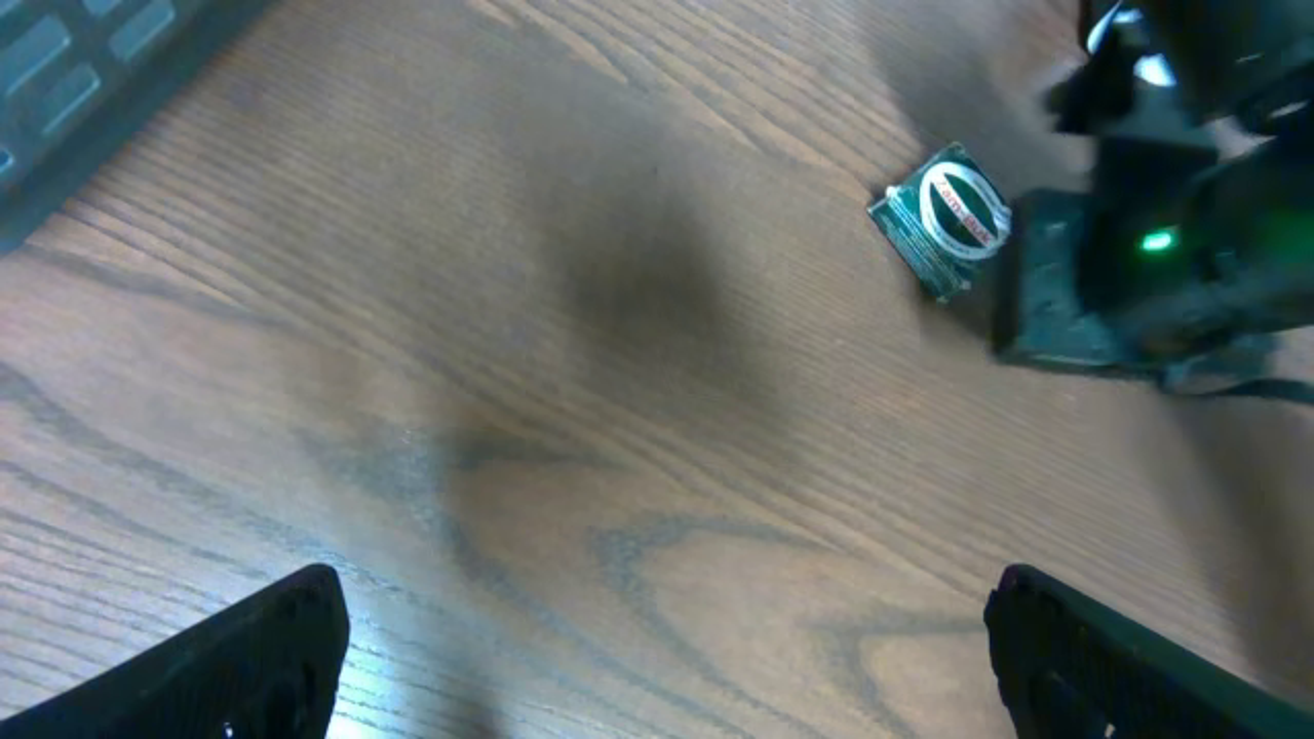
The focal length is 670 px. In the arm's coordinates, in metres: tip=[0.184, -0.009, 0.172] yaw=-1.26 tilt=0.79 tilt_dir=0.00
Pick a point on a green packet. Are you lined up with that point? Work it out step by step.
Green packet: at (941, 214)
Going straight down, the gripper lands at: (522, 578)
Offset right in the image: about 0.196 m
Offset up in the image: about 0.178 m
Image right, in the arm's axes = (cos(yaw), sin(yaw)) = (cos(-1.26), sin(-1.26)) = (0.306, -0.952)
Image up, in the arm's axes = (-sin(yaw), cos(yaw)) = (0.952, 0.306)
Move = offset right * image right + offset up * image up = 0.196 * (0.306, -0.952) + 0.178 * (0.952, 0.306) = (0.229, -0.132) m
New position = tip + move = (0.184, -0.009) + (0.229, -0.132) = (0.413, -0.141) m
Length of the move = sqrt(0.229^2 + (-0.132)^2) = 0.264 m
Lined up (within 0.02 m)? 0.264 >= 0.02, so no
